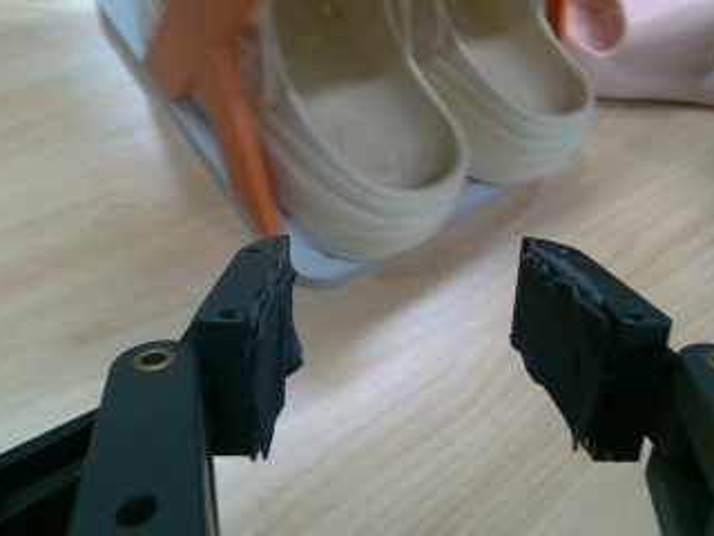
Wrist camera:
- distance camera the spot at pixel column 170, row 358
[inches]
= 2.8
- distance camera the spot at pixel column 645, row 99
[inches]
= 15.2
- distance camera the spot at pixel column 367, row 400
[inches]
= 8.7
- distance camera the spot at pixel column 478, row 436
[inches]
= 8.8
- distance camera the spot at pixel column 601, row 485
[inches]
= 8.8
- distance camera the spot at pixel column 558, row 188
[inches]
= 12.5
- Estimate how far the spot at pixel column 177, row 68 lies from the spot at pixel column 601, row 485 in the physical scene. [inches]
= 11.2
